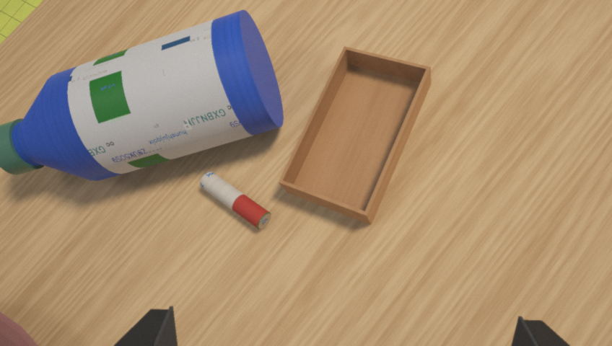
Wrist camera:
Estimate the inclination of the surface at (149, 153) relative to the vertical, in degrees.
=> roughly 6°
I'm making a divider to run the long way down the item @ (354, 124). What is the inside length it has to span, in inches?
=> roughly 3.2 inches
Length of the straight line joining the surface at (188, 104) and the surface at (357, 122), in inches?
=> roughly 3.5 inches
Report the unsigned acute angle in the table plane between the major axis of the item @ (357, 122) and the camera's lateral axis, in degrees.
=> roughly 65°
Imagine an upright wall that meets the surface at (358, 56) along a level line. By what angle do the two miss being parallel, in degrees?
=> roughly 1°
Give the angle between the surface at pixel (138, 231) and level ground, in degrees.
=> roughly 0°
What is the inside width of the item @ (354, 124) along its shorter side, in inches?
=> roughly 1.8 inches
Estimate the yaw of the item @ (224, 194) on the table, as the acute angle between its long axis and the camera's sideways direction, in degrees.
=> roughly 37°
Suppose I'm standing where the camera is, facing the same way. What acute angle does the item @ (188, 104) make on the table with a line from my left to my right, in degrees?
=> roughly 11°
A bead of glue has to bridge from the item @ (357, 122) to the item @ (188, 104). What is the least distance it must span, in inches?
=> roughly 0.5 inches
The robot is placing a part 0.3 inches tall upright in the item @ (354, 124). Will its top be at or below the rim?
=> yep
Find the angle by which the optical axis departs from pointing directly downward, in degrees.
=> roughly 26°
